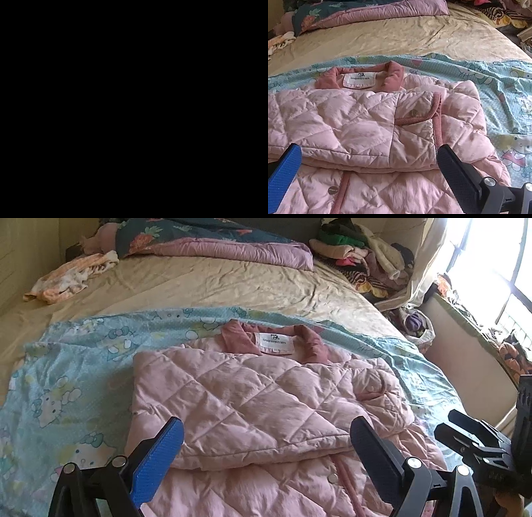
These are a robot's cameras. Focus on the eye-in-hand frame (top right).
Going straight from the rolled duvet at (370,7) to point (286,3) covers 1396mm.
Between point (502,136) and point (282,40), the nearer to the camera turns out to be point (502,136).
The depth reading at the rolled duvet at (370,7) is 1023mm.
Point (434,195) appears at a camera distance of 208mm.
